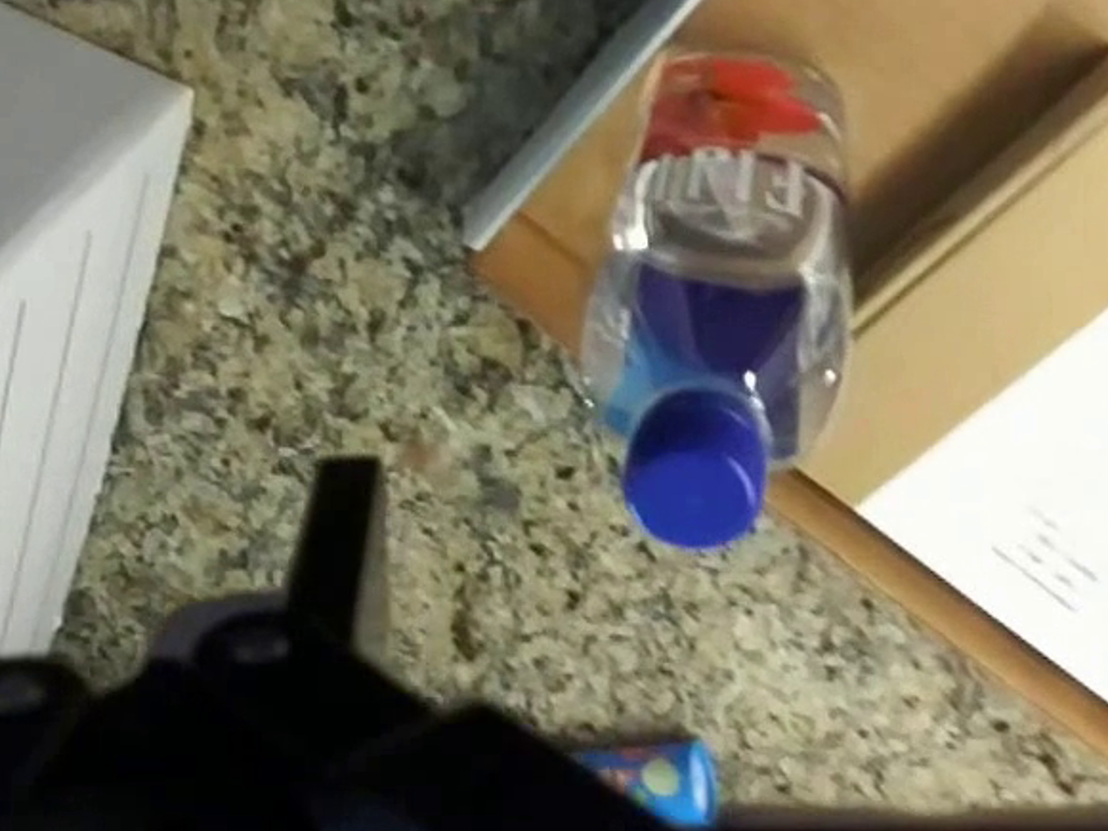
Query: Hauling the white label @ (1015, 509) over to the blue cap @ (694, 474), which side of the white label @ (1015, 509) is the trailing side, left or right?
a) right
b) left
Result: a
Query: If the picture were mirrored horizontally, on which side of the blue cap @ (694, 474) would the white label @ (1015, 509) show up, right or left?
a) right
b) left
Result: b
